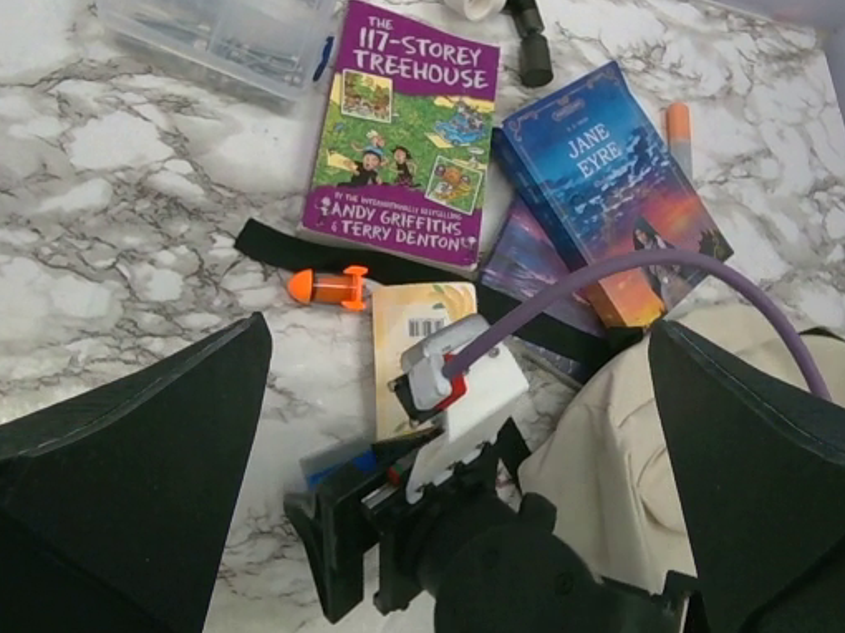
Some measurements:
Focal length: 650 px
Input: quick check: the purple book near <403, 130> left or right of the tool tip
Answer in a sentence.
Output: The side of the gripper that the purple book near <403, 130> is on is the left.
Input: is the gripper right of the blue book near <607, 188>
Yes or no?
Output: no
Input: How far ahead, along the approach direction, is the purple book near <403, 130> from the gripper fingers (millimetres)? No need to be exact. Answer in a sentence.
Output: Moving straight along its axis, the tool tip reaches the level of the purple book near <403, 130> after 308 mm.
